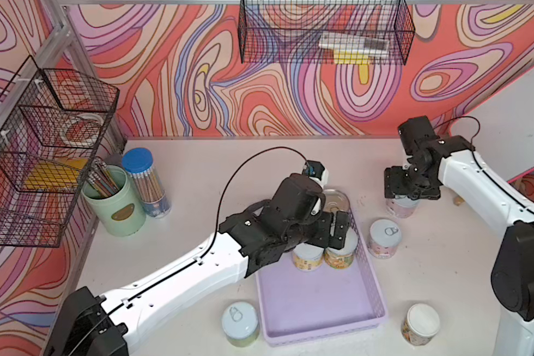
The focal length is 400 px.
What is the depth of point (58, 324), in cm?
44.7
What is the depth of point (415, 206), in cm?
95.8
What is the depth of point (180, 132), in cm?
124.9
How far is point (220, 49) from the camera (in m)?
1.041
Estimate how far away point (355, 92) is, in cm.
115.3
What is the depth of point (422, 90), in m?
1.146
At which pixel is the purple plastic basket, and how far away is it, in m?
(296, 305), 0.903 m
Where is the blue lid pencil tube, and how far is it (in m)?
(138, 162), 0.907 m
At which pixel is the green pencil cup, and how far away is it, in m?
(111, 196), 0.915 m
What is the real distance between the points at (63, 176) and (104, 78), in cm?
45.3
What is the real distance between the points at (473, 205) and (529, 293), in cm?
14.8
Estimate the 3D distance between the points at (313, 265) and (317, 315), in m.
0.110
